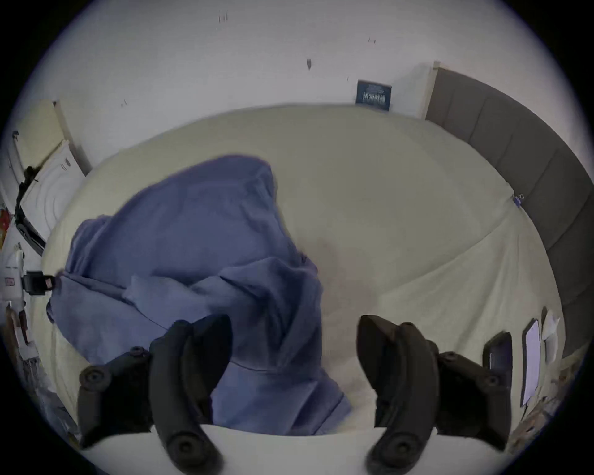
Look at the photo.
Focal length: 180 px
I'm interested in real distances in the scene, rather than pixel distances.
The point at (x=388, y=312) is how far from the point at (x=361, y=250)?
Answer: about 72 mm
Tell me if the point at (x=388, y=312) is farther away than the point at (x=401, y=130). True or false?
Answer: false
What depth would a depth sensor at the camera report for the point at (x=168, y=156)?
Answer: about 374 mm
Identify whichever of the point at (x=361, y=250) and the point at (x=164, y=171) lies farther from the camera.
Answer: the point at (x=164, y=171)
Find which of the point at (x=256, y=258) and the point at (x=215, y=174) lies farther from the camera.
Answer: the point at (x=215, y=174)
